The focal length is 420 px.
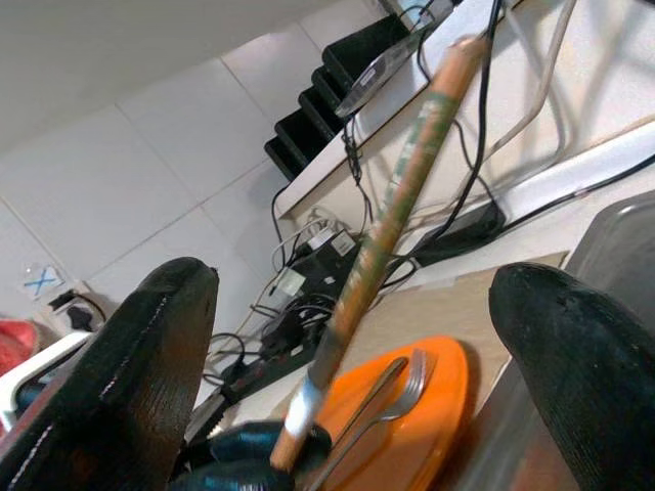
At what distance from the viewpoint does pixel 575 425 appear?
7.2cm

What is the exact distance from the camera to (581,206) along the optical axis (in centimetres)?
42.9

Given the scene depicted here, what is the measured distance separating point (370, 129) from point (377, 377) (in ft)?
1.183

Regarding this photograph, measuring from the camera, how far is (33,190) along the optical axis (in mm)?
805

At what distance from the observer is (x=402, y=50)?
47.0cm

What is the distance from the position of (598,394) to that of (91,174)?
95.8cm

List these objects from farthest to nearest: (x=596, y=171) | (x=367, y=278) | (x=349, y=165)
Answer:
(x=349, y=165)
(x=596, y=171)
(x=367, y=278)

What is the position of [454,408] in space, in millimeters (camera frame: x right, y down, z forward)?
(85, 112, 272)

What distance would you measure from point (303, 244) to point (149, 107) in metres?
0.467

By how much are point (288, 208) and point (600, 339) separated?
882mm

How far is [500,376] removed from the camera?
0.957 ft

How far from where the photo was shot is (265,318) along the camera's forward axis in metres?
0.895

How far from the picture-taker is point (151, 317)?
0.068 metres

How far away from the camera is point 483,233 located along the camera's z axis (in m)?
0.525

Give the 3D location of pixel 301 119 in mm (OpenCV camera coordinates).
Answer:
(-51, -248, 842)

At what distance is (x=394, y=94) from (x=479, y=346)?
1.123ft

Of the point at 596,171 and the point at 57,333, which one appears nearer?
the point at 596,171

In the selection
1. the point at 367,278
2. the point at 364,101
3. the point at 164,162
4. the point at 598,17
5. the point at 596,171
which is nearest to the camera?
the point at 367,278

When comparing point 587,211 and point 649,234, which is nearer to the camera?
point 649,234

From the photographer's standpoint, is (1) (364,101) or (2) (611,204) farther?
(1) (364,101)

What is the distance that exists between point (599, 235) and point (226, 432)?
346 mm

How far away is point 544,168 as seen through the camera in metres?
0.487

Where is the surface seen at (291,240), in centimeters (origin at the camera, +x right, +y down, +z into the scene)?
(-7.9, 0.1, 92.9)
